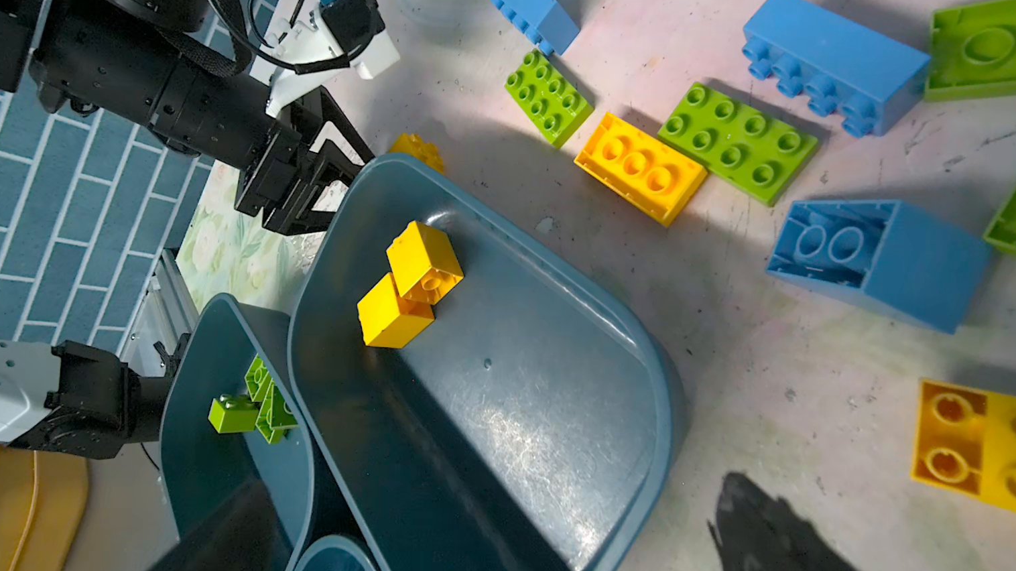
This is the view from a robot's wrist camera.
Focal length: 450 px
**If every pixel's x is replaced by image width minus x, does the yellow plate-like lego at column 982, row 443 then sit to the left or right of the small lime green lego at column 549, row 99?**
left

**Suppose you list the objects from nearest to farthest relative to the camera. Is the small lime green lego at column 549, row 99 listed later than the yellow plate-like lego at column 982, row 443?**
yes

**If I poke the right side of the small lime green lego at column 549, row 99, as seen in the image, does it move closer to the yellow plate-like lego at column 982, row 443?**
no

